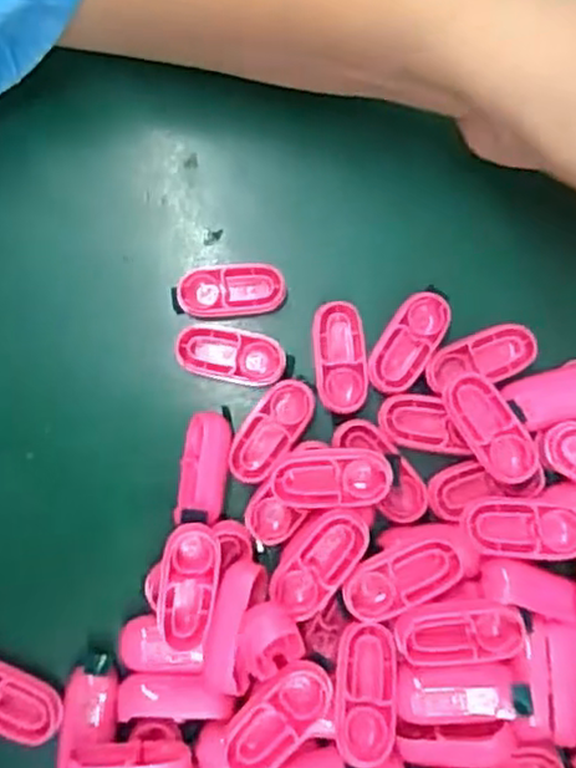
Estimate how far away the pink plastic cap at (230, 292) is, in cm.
24.2
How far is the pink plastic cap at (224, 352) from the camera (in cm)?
23.6
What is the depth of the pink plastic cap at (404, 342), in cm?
23.6
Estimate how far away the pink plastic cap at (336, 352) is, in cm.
23.8
